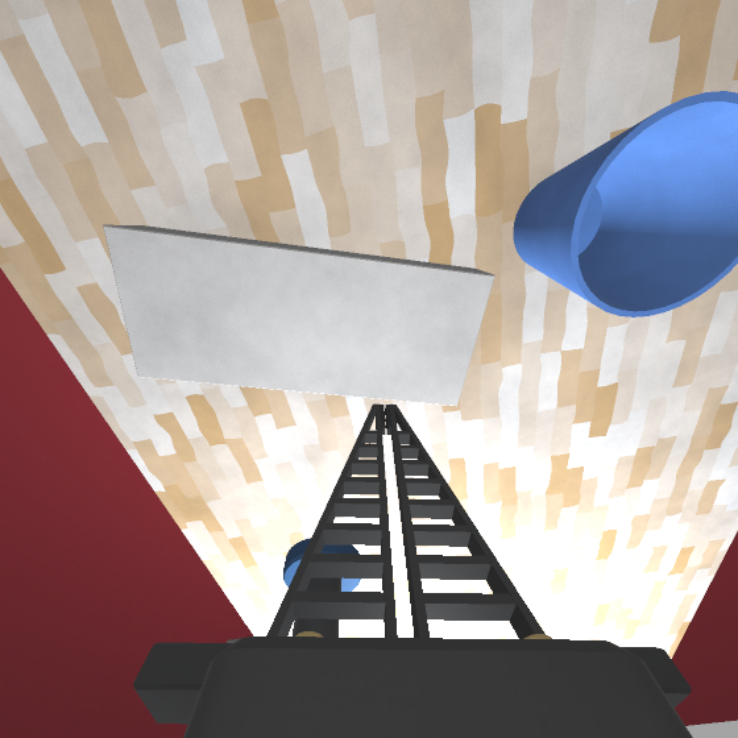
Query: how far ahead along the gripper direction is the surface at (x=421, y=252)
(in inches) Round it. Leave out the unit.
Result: 4
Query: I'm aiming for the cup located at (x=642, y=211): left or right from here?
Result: right
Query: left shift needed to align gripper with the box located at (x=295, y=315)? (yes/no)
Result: yes
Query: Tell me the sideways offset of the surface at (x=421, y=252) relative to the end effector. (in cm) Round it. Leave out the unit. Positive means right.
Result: 3
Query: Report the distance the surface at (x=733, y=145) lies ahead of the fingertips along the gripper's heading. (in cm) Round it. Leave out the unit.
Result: 4
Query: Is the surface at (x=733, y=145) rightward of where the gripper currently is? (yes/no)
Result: yes
